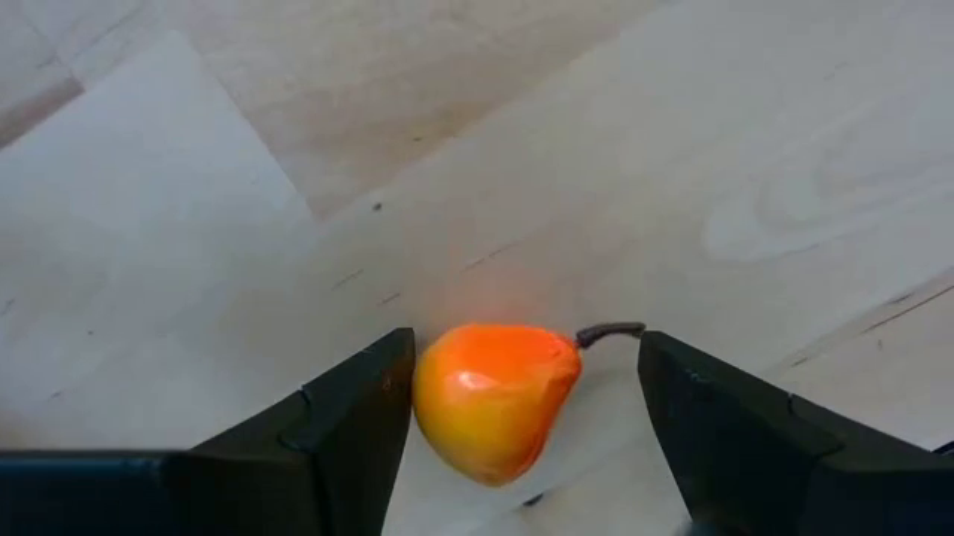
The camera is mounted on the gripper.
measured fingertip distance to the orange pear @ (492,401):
2.4 cm.
